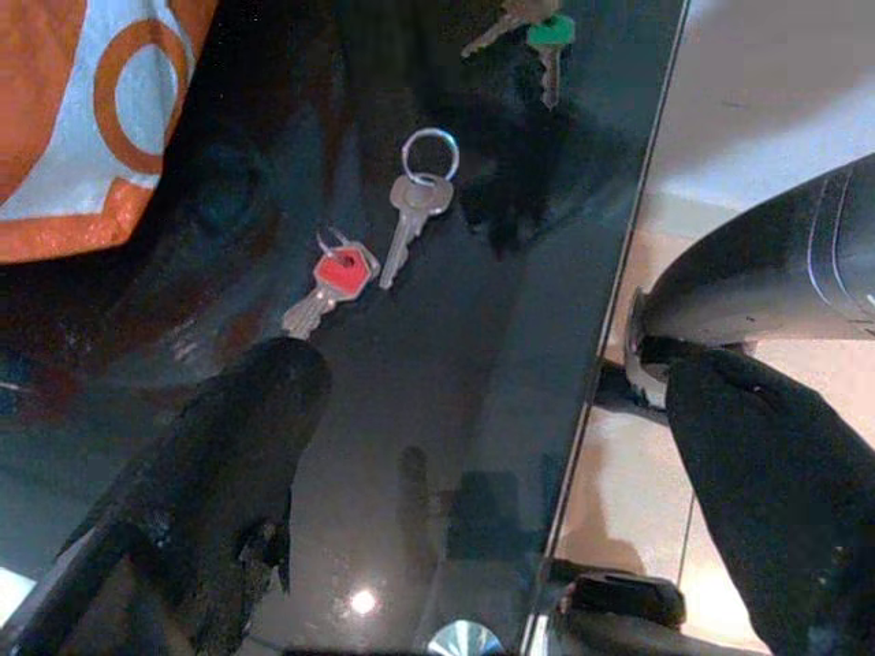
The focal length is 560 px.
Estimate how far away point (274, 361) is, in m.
0.087
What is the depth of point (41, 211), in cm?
21.5
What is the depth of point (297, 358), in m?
0.092
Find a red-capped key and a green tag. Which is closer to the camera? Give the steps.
Red-capped key: at (347, 265), depth: about 23.9 cm
Green tag: at (557, 30), depth: about 26.4 cm
Comparison: 23.9 < 26.4
Closer to the camera: red-capped key
